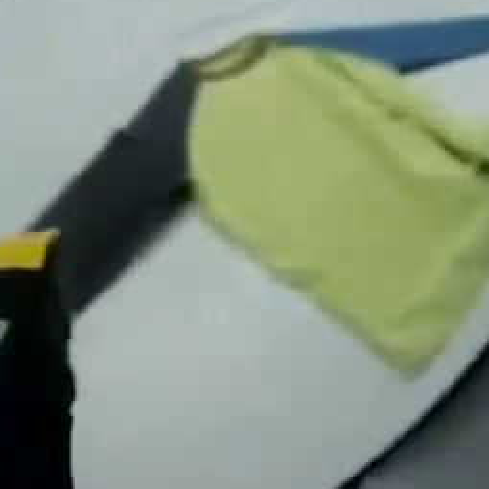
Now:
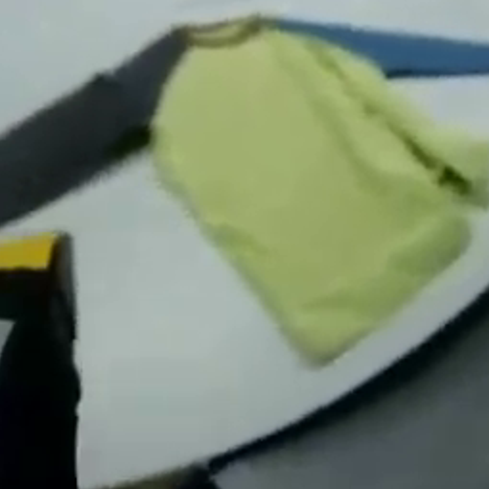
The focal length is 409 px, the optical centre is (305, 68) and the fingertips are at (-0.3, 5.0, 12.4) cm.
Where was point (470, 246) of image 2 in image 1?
out of view
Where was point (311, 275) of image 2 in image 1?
[387, 292]
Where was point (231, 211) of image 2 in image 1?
[292, 249]
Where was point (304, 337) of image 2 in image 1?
[399, 351]
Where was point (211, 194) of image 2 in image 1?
[268, 236]
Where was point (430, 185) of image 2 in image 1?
[469, 178]
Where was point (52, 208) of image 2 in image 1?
[115, 286]
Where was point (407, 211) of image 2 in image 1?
[455, 210]
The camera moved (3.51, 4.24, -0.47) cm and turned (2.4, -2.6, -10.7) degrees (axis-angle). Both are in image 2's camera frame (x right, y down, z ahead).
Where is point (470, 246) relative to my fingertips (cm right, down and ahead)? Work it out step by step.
Same point in image 1: out of view, so can't triangulate
Depth by eye ≈ 29.7 cm
Right of the camera ≈ 13.7 cm
Down from the camera ≈ 14.8 cm
Offset = (right, down, depth) - fingertips = (13.7, 14.8, 29.7) - (-0.3, 5.0, 12.4) = (14.0, 9.8, 17.3) cm
Would the fingertips close on that exact spot? no
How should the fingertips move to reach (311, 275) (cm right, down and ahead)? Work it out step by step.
Same point in image 1: (387, 292)
Lens distortion: too large to triangulate
Depth by eye ≈ 26.3 cm
Right of the camera ≈ 0.4 cm
Down from the camera ≈ 14.6 cm
Offset = (right, down, depth) - fingertips = (0.4, 14.6, 26.3) - (-0.3, 5.0, 12.4) = (0.7, 9.6, 13.9) cm
Would the fingertips close on that exact spot? no
